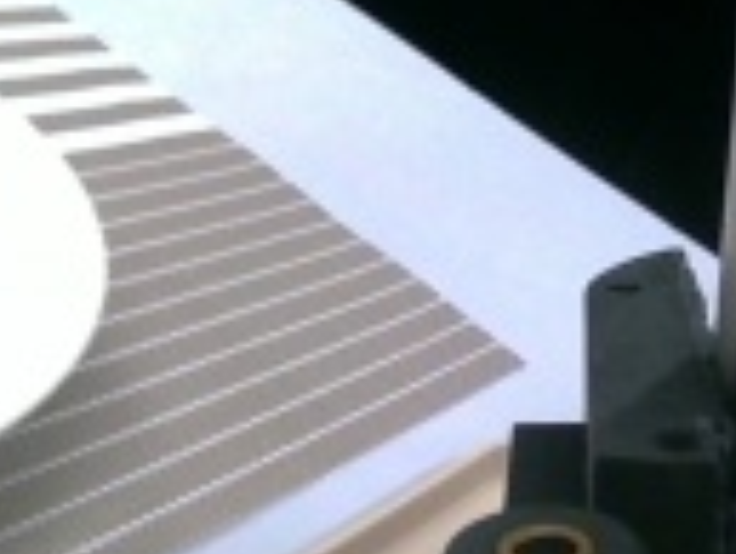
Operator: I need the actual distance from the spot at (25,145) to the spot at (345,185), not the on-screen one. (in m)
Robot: 0.15
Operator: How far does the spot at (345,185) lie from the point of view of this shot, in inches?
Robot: 19
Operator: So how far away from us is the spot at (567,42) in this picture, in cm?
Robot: 117
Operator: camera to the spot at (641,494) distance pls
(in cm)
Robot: 8
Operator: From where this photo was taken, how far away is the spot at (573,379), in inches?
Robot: 17
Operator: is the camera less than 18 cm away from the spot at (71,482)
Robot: no
